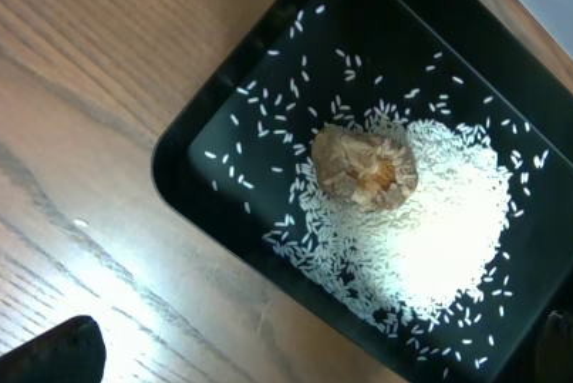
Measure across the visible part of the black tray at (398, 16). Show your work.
Actual size ≈ 19.6 cm
Edge pixels: (323, 316), (522, 50)
Size in pixels = √((522 - 323)² + (316 - 50)²) = 332 px
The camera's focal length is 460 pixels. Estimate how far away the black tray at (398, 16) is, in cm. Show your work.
Distance = focal length · actual size / size in pixels = 460 · 19.6 / 332 = 27.2 cm
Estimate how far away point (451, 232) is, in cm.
29.5
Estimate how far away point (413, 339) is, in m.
0.293
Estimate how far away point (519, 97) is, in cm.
29.6
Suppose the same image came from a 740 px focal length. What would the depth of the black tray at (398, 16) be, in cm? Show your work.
Distance = focal length · actual size / size in pixels = 740 · 19.6 / 332 = 43.7 cm
